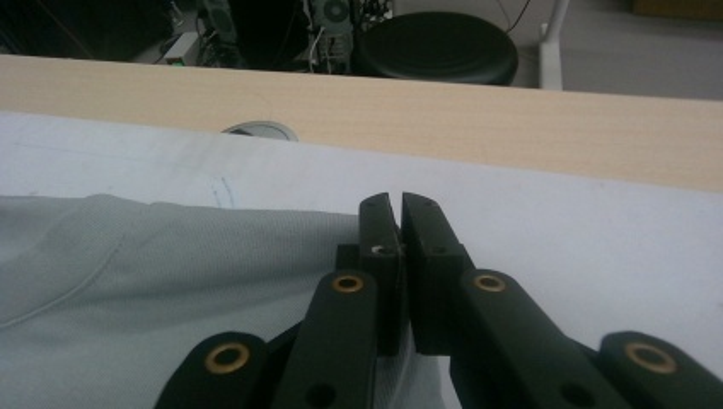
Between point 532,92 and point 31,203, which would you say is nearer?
point 31,203

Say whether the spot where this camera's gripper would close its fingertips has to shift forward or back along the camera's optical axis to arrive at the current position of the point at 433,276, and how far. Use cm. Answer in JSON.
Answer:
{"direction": "back", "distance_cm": 3.9}

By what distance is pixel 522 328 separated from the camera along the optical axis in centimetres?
5.6

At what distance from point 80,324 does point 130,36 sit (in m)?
1.95

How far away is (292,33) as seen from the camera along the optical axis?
1499 mm

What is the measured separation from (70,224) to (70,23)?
5.729 feet

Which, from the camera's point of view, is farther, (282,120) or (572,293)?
(282,120)

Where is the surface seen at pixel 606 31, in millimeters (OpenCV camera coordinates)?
(988, -693, 1481)

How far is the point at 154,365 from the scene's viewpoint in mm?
92

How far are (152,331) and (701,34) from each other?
1.99 m

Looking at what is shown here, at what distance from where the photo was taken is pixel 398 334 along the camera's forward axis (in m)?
0.08

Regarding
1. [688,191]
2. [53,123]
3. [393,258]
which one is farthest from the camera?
[53,123]

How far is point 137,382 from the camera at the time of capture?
3.53 inches

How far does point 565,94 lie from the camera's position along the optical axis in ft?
0.69

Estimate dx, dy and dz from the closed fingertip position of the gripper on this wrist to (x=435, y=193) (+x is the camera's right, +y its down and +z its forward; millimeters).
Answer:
(21, -11, 36)

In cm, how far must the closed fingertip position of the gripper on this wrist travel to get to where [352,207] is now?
3.7

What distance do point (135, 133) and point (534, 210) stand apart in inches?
7.63

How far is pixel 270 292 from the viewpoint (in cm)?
10.1

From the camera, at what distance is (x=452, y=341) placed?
0.07 metres

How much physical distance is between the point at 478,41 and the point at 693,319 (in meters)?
0.68

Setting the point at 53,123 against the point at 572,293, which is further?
the point at 53,123

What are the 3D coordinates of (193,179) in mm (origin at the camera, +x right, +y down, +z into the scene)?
(-75, -11, 165)

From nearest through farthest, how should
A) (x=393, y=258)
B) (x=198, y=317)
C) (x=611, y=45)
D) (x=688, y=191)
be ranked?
(x=393, y=258) → (x=198, y=317) → (x=688, y=191) → (x=611, y=45)

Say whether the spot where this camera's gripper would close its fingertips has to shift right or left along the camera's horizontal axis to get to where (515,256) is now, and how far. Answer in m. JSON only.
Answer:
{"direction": "right", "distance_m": 0.044}

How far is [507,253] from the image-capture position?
0.421 ft

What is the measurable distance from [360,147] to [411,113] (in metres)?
0.04

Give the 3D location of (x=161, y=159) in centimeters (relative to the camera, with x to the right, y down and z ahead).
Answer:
(-9.6, -2.1, 17.6)
